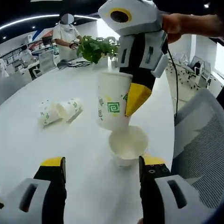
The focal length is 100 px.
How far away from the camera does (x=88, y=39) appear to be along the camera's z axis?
0.647m

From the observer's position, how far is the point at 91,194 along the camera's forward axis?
0.554ft

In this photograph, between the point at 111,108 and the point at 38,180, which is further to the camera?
the point at 111,108

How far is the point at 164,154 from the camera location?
24.4 cm

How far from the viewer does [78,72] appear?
2.491ft

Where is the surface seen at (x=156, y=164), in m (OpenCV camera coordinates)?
(0.046, 0.052, 0.082)

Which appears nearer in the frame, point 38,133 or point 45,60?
point 38,133

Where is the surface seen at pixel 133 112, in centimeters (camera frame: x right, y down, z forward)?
(2.9, 0.0, 13.5)

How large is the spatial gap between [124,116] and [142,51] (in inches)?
3.92

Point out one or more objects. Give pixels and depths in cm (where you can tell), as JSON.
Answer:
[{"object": "paper cup", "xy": [112, 107], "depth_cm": 13.9}, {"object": "upright cup", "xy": [128, 145]}, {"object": "white table", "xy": [19, 140], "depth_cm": 25.4}]

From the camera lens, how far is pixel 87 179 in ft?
0.646

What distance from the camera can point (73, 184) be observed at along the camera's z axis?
0.184 metres

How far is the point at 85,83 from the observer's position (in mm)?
576

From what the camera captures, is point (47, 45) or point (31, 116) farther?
point (47, 45)

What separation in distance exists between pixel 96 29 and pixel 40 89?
5.677 meters

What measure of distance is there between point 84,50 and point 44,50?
482.7 cm

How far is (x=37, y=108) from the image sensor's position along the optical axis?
1.319ft

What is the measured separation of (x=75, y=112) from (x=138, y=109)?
9.58 inches
